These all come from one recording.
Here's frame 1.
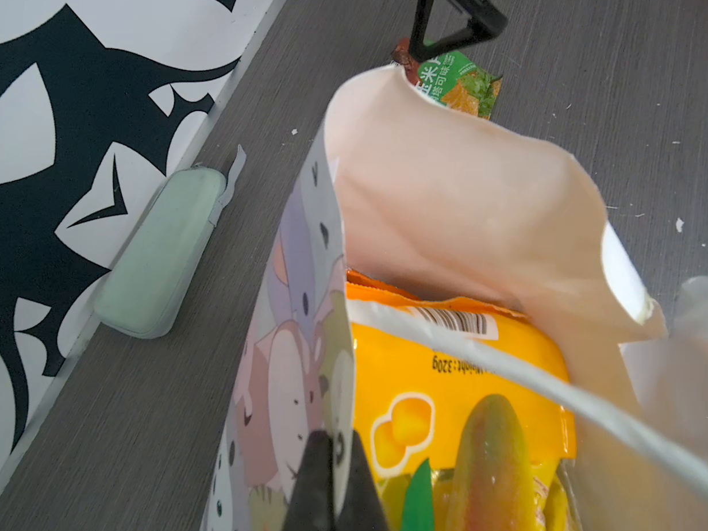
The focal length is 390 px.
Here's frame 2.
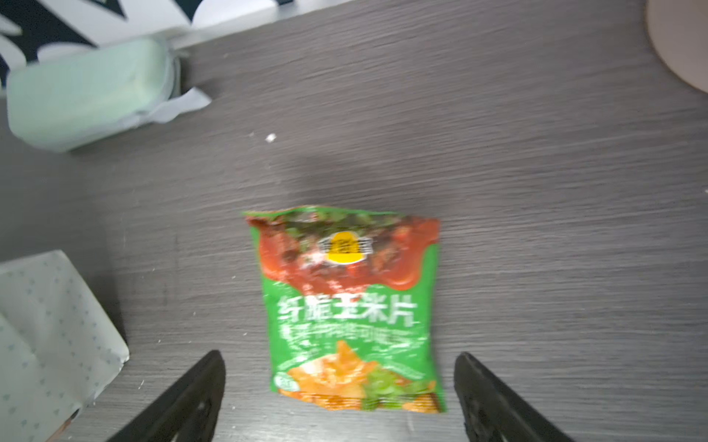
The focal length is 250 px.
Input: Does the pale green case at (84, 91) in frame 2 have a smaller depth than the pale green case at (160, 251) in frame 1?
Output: yes
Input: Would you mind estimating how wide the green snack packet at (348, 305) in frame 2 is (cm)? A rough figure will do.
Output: 11
